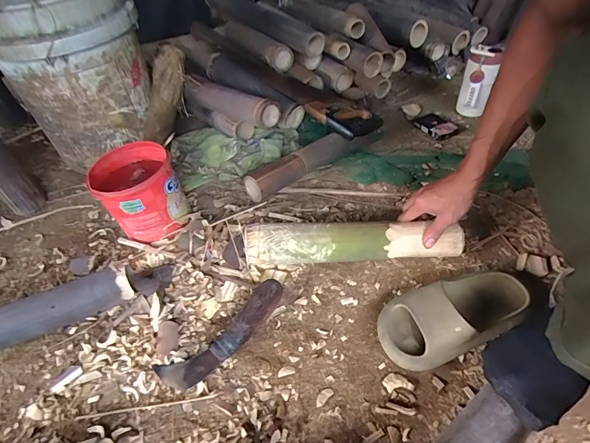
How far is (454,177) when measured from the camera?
1.804 feet

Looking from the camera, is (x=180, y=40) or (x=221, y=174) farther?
(x=180, y=40)

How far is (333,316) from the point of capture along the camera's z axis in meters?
0.581

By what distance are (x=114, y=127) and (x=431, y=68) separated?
3.069 feet

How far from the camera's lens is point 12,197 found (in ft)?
2.459

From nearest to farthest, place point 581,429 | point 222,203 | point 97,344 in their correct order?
1. point 581,429
2. point 97,344
3. point 222,203

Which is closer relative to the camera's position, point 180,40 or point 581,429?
point 581,429

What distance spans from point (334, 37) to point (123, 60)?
0.540 m

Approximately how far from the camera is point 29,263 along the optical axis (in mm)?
700

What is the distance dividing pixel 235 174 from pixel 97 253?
32.3 cm

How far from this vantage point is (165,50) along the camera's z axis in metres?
0.870

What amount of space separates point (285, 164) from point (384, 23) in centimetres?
65.8

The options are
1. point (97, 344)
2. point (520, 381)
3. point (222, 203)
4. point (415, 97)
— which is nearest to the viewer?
point (520, 381)

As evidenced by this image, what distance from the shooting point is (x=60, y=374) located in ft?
1.773

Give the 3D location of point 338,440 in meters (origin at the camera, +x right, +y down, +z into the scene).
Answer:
(0.054, 0.273, 0.458)

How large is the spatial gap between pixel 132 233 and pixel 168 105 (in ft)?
1.014

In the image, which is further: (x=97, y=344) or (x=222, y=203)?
(x=222, y=203)

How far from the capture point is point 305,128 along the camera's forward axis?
934 millimetres

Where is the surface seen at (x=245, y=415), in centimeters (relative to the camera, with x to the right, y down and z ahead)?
(-6.6, 25.9, 49.2)

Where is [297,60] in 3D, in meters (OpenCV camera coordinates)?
(0.008, -0.433, 0.988)

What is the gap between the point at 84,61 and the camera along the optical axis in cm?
68.1

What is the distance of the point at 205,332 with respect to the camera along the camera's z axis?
580 mm

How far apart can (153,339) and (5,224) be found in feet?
1.611
